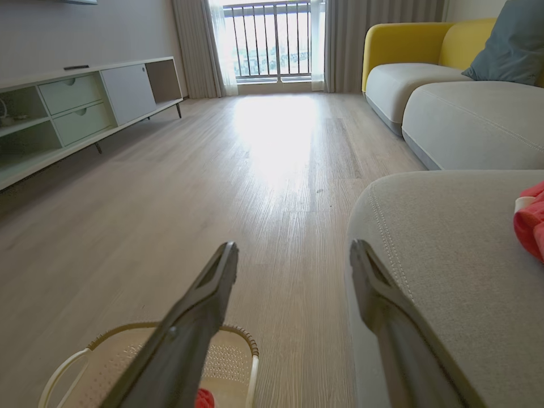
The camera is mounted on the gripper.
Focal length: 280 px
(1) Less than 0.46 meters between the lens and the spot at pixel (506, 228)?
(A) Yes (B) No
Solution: A
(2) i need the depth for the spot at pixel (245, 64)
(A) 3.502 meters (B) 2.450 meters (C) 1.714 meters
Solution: A
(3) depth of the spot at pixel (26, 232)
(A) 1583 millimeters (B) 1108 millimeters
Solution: B
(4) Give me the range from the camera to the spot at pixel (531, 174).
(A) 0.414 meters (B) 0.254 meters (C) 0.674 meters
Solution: A
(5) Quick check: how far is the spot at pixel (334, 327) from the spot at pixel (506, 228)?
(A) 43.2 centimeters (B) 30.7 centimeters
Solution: A
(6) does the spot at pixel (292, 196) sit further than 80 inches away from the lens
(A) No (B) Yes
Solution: A
